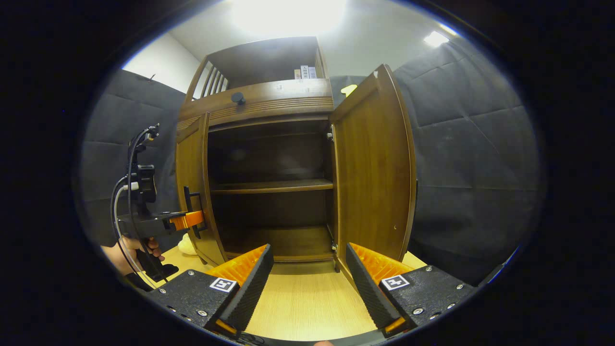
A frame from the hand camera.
the shoe cabinet @ (269, 110) depth estimate - 17 inches
the spot at pixel (405, 181) z distance from camera - 7 inches
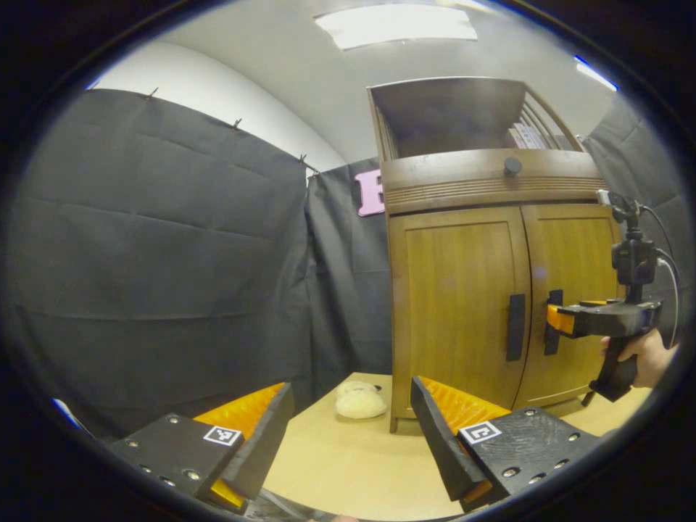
the spot at pixel (254, 331) depth estimate - 42 inches
the spot at pixel (264, 409) z distance from camera - 4 inches
